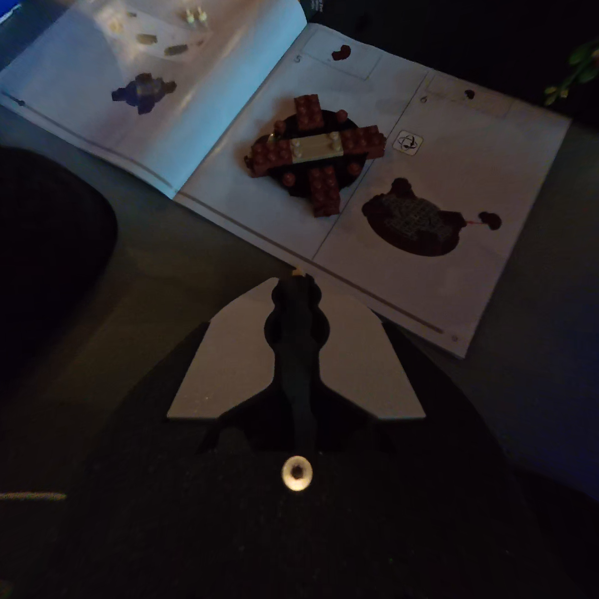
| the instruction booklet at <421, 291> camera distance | 14.2 centimetres |
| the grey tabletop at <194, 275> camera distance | 15.3 centimetres |
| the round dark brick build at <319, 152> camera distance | 15.5 centimetres |
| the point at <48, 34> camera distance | 20.8 centimetres |
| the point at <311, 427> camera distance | 12.9 centimetres |
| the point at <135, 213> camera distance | 16.5 centimetres |
